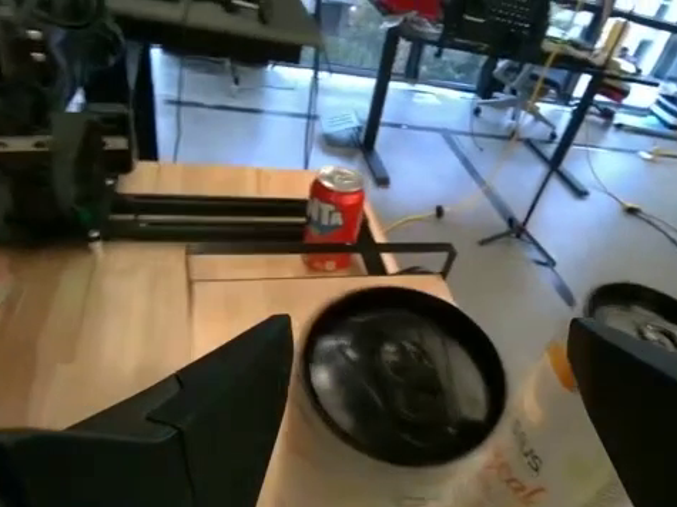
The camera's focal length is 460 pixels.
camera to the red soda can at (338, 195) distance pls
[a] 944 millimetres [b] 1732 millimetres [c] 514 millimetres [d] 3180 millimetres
[c] 514 millimetres
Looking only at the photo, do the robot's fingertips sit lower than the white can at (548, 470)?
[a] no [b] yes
[a] no
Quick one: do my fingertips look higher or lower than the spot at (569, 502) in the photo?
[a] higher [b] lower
[a] higher
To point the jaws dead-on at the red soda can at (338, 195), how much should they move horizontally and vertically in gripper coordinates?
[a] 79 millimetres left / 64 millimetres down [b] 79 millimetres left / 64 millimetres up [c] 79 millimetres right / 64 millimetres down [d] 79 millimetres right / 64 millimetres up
[a] 79 millimetres left / 64 millimetres down
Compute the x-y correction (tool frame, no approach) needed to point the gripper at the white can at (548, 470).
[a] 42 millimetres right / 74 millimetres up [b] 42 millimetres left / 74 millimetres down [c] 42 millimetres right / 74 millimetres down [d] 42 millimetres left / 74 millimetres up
[c] 42 millimetres right / 74 millimetres down
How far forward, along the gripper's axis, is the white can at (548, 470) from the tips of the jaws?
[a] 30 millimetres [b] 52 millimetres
[a] 30 millimetres
